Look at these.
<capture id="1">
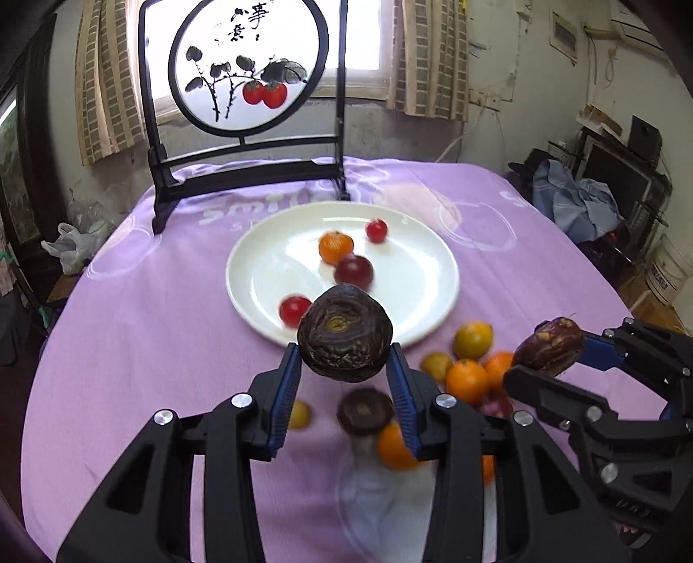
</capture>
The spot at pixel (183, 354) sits two hundred twenty-one millimetres from the camera.
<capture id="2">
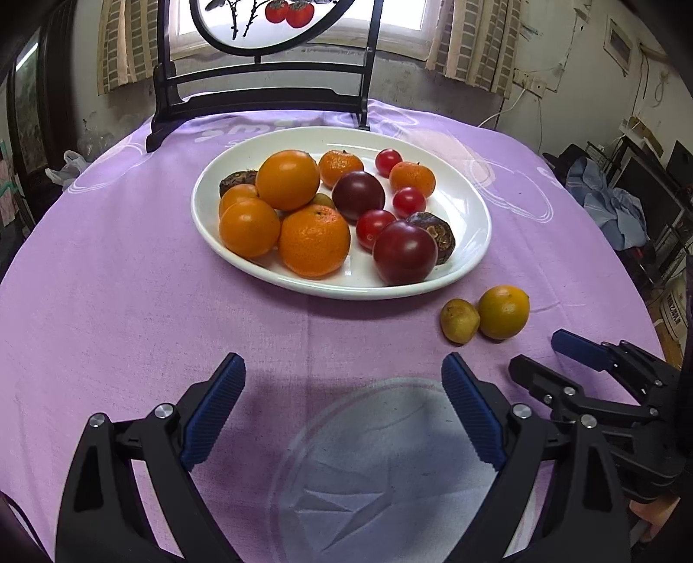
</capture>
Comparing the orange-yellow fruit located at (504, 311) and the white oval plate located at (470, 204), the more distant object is the white oval plate.
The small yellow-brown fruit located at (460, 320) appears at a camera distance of one hundred forty-eight millimetres.
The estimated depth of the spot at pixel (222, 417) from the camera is eighty-five millimetres.
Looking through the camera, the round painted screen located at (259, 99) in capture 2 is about three hundred thirty-eight millimetres away.
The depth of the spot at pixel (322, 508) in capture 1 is one hundred thirty-nine millimetres.
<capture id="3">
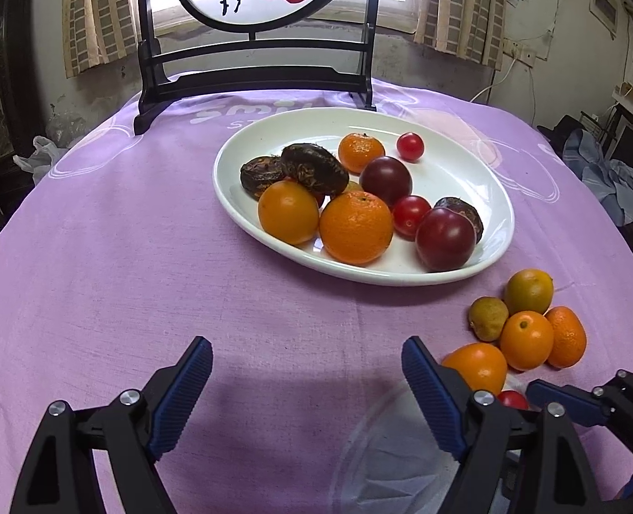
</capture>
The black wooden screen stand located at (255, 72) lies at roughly three hundred fifty-eight millimetres from the camera.
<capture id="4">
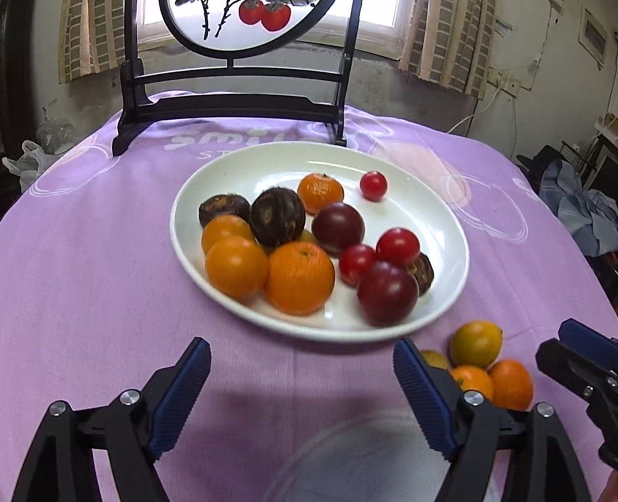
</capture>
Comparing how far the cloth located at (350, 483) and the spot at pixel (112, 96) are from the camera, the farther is the spot at pixel (112, 96).
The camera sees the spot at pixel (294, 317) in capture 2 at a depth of one hundred fifty-nine millimetres.
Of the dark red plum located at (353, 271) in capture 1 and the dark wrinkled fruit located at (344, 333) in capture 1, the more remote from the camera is the dark red plum.
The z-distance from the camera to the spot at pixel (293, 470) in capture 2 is one hundred seven millimetres.
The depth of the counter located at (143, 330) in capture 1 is two hundred thirty-five millimetres.
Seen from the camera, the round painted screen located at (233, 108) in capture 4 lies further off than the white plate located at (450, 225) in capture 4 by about one hundred forty-two millimetres.
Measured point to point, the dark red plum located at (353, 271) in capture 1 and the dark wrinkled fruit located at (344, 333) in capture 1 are one hundred fifty-one millimetres apart.
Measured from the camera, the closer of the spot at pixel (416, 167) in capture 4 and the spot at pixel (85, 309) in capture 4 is the spot at pixel (85, 309) in capture 4.
